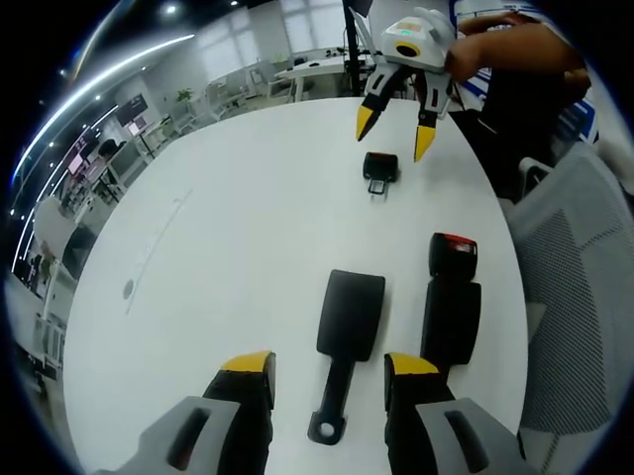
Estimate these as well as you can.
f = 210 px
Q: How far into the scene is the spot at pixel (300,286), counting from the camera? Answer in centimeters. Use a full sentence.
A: The estimated depth of the spot at pixel (300,286) from the camera is 21.5 cm.
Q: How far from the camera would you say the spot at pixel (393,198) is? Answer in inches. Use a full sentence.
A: The spot at pixel (393,198) is at a depth of 10.3 in.
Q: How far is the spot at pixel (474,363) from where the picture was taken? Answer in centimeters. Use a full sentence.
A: In camera coordinates, the spot at pixel (474,363) has a depth of 14.2 cm.
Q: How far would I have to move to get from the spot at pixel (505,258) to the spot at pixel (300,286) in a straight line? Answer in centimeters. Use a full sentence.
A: Going straight from the spot at pixel (505,258) to the spot at pixel (300,286) covers 25.1 cm.
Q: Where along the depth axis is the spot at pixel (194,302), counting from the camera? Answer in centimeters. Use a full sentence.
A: The z-distance from the camera to the spot at pixel (194,302) is 22.1 cm.
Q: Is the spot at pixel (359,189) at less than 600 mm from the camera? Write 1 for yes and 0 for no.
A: 1
